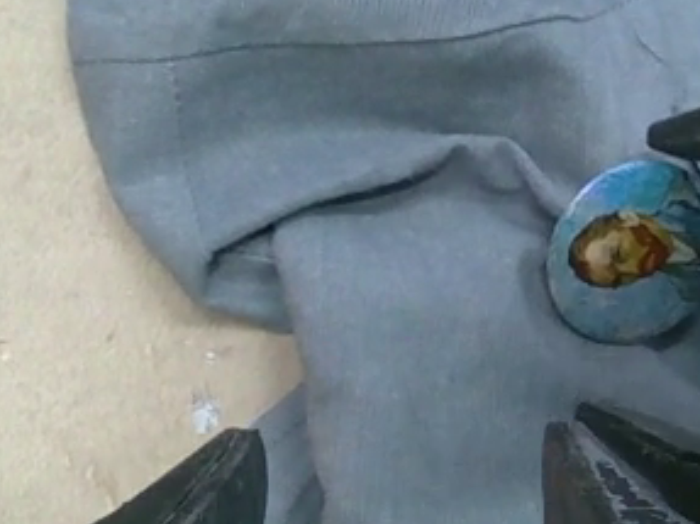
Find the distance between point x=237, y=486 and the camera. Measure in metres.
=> 0.126
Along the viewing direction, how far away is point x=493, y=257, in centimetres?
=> 23.4
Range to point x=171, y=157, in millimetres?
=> 219
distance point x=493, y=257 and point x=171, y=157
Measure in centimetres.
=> 7.3
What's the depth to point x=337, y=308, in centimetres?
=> 21.5
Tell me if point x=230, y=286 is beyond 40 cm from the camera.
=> no
